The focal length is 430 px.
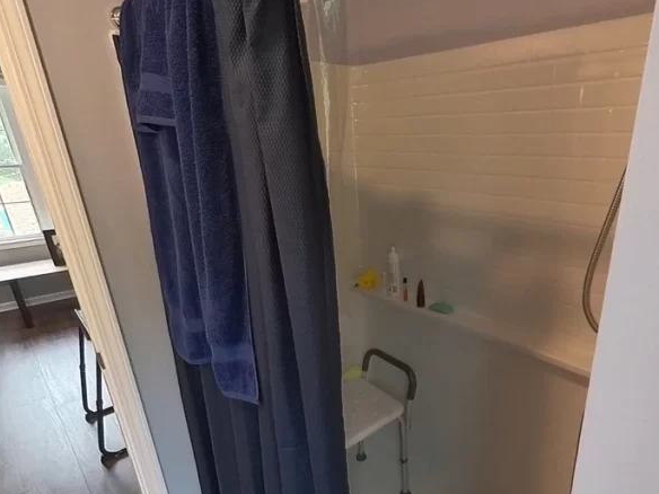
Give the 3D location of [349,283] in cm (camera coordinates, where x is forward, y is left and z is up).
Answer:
(165, -10, -15)

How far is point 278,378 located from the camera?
87 centimetres

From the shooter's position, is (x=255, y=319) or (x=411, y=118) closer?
(x=255, y=319)

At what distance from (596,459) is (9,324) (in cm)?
525

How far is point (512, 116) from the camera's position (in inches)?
51.2

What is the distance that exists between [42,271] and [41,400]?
1786 mm

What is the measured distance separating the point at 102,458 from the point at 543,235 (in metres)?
2.35

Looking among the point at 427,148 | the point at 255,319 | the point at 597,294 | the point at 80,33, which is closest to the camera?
the point at 255,319

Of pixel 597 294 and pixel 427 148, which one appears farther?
pixel 427 148

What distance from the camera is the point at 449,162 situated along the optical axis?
1.53 meters

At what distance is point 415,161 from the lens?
1.67 metres

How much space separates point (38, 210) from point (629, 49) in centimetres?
532

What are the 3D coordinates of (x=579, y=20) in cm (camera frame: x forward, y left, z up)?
(111, -68, 60)

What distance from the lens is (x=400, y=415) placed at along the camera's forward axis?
1619 millimetres

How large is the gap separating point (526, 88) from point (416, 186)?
552 millimetres

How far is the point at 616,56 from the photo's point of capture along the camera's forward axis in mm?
1025

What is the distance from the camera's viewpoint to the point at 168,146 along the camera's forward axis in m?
1.10

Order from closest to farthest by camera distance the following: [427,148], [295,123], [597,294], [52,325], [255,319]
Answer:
[295,123] < [255,319] < [597,294] < [427,148] < [52,325]

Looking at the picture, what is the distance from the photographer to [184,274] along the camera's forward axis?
1.17m

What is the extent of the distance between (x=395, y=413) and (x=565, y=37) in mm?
1372

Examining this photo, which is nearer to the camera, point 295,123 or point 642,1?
point 295,123

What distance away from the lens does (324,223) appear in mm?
798

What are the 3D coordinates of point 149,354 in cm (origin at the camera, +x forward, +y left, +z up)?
(153, 56, -37)
